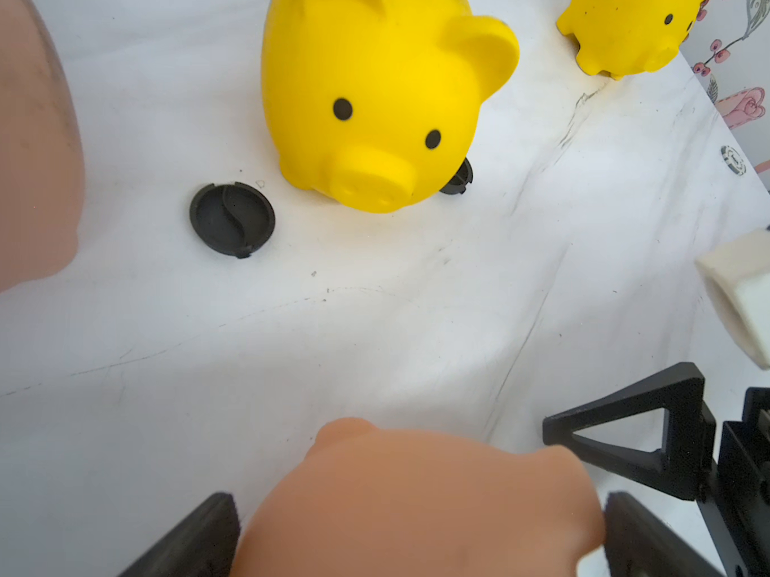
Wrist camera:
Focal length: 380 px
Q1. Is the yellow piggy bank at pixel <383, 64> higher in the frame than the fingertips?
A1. yes

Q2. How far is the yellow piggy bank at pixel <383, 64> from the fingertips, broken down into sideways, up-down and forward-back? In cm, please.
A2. 1.3 cm left, 9.7 cm up, 9.1 cm forward

